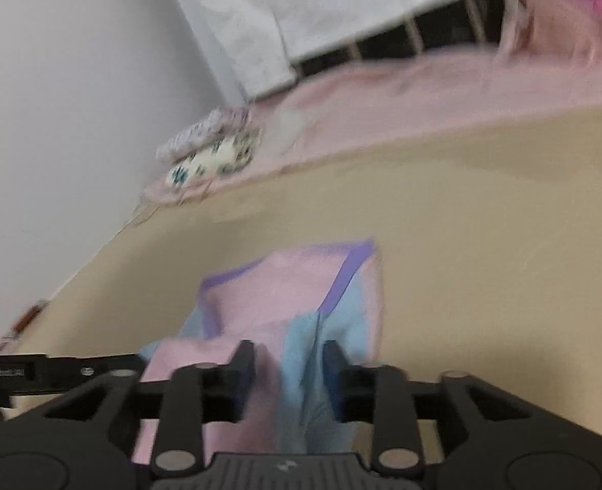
Query: how far away is pixel (116, 176) from the camera in this shot
Tell me briefly.
Result: 66.1 cm.
Query: How far from the camera would you say pixel (217, 179) is? Answer in a sentence.
Result: That's 58.8 cm.
Query: Quick one: pixel (378, 286) nearer the lens than pixel (90, 120)? Reply YES or NO.
Result: YES.
Query: Is pixel (399, 19) in excess of 37 cm from the lens? Reply YES or NO.
Result: YES.
Query: Where along the depth axis is pixel (82, 167), counting from the camera? Tell me briefly.
Result: 59.5 cm from the camera.
Query: What's the range from the camera to pixel (117, 197)? Answer in a sentence.
Result: It's roughly 65.7 cm from the lens.
Query: Estimate the true distance between pixel (399, 19) and pixel (117, 197). Answer in a sentence.
Result: That's roughly 65.0 cm.
